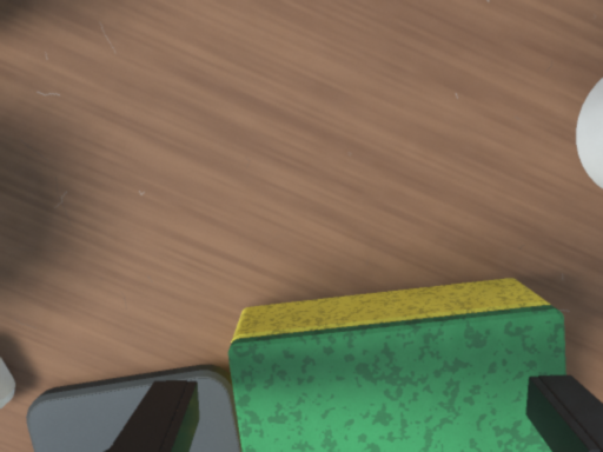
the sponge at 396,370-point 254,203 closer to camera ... The sponge at 396,370
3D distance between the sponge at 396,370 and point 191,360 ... 0.08 m
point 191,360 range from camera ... 0.19 m
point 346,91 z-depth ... 0.18 m
